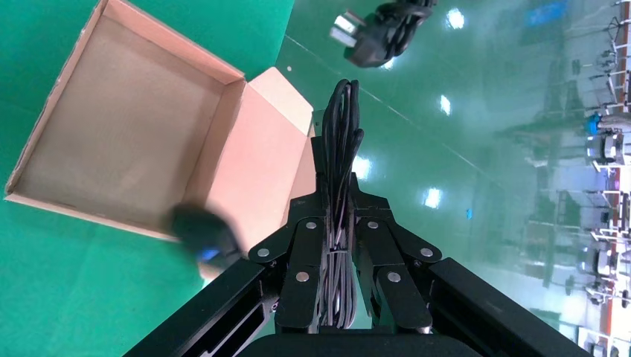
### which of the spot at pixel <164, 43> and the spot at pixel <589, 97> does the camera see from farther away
the spot at pixel <589, 97>

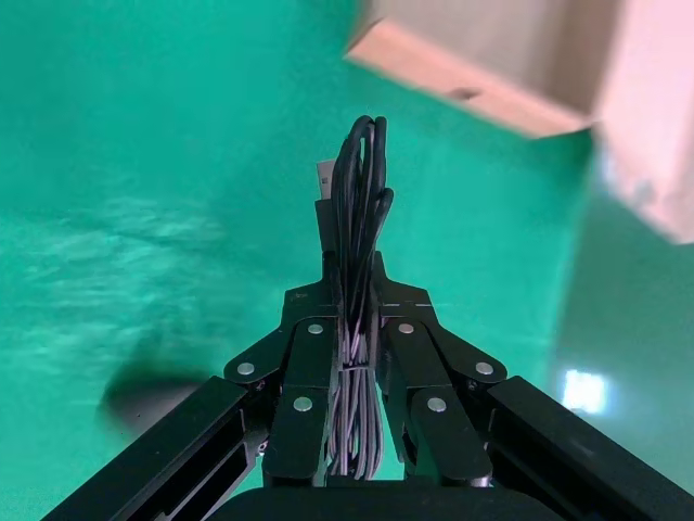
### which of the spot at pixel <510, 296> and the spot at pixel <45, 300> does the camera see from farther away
the spot at pixel <510, 296>

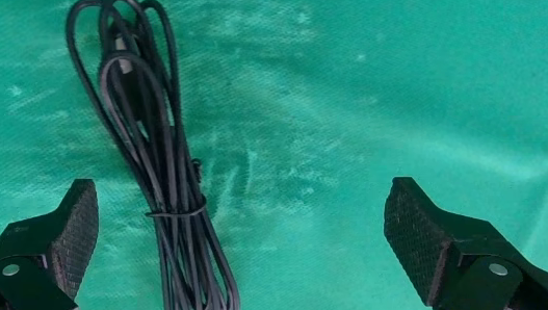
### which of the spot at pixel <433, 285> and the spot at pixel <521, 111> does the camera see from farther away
the spot at pixel <521, 111>

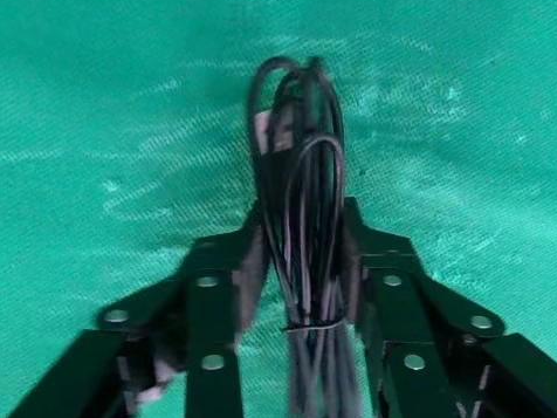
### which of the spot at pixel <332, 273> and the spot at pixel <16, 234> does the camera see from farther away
the spot at pixel <16, 234>

